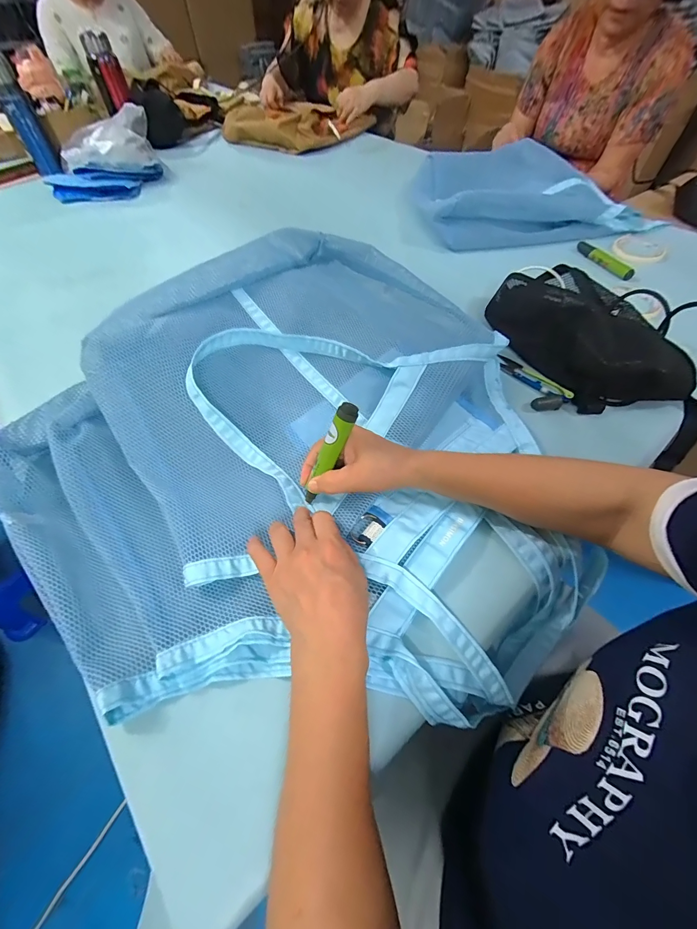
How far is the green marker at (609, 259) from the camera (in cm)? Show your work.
Edges: (578, 243), (632, 278)
Physical span across the view ≈ 11.9 cm
Span in the image = sqrt((632 - 578)^2 + (278 - 243)^2) = 64 px
Focal length ≈ 350 px
Depth = focal length * physical span / span in the image = 350 * 11.9 / 64 = 65.1 cm
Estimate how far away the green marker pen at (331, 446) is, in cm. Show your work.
Edges: (351, 403), (309, 503)
Physical span across the view ≈ 10.2 cm
Span in the image = sqrt((351 - 309)^2 + (503 - 403)^2) = 108 px
Depth = focal length * physical span / span in the image = 350 * 10.2 / 108 = 33.1 cm
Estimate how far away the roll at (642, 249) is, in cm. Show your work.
Edges: (611, 249), (667, 249)
Physical span across the view ≈ 10.5 cm
Span in the image = 667 - 611 = 56 px
Depth = focal length * physical span / span in the image = 350 * 10.5 / 56 = 65.6 cm
